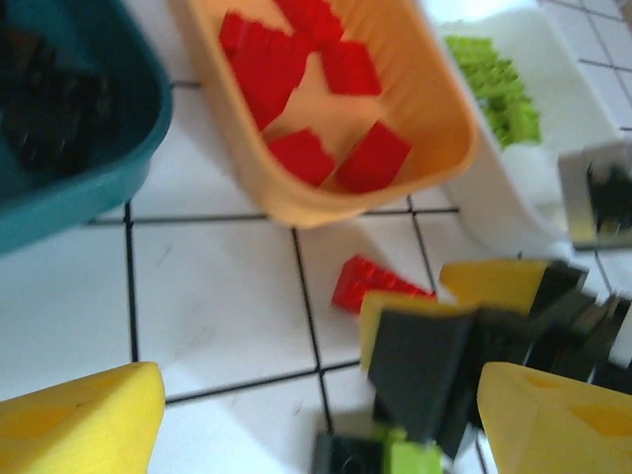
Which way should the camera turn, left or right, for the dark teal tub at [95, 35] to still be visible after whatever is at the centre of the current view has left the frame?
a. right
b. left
b
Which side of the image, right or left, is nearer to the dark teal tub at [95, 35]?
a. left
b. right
a
